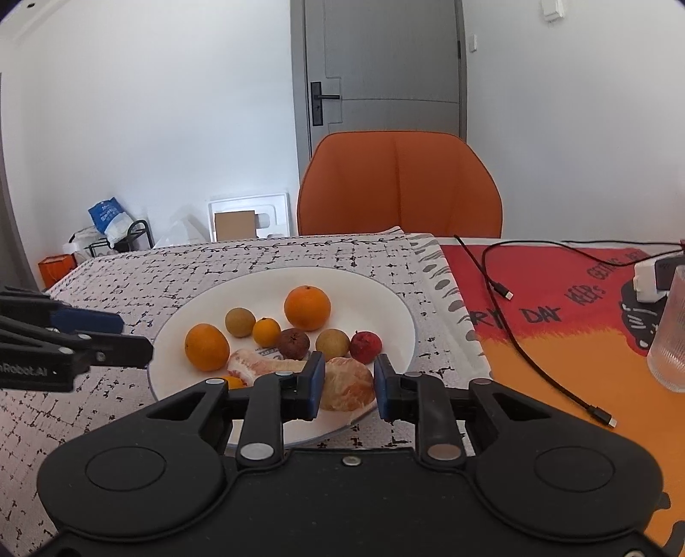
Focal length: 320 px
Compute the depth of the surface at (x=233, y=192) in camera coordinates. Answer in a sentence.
The distance from the camera to the surface at (x=233, y=192) comes out to 1.65 meters.
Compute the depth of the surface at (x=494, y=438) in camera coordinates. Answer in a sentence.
The distance from the camera to the surface at (x=494, y=438) comes out to 0.06 meters.
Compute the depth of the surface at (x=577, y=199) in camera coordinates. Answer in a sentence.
The distance from the camera to the surface at (x=577, y=199) comes out to 0.72 meters.
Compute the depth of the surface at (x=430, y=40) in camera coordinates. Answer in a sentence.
The distance from the camera to the surface at (x=430, y=40) comes out to 1.26 meters.
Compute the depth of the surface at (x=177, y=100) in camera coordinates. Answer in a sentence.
The distance from the camera to the surface at (x=177, y=100) comes out to 1.37 meters.
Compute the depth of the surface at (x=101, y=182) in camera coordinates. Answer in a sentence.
The distance from the camera to the surface at (x=101, y=182) comes out to 1.55 meters.
